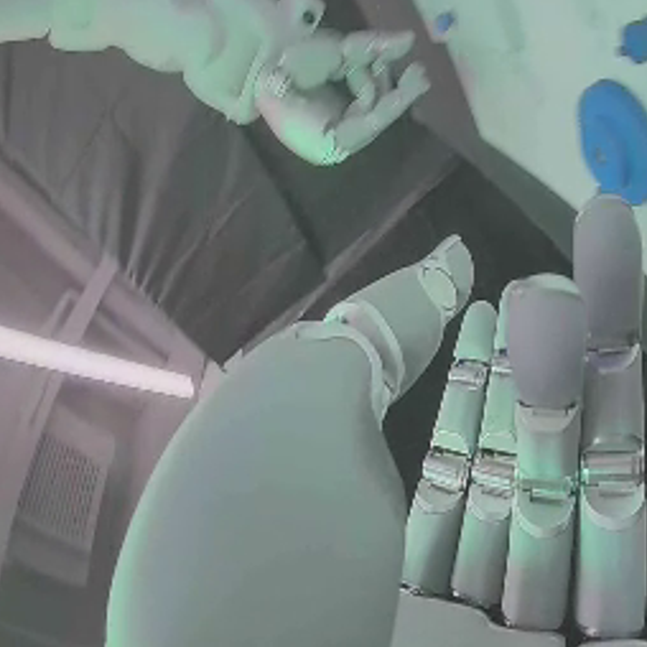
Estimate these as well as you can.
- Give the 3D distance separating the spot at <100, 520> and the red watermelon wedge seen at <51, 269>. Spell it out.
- No red watermelon wedge visible
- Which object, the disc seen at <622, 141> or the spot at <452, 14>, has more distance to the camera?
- The spot at <452, 14>
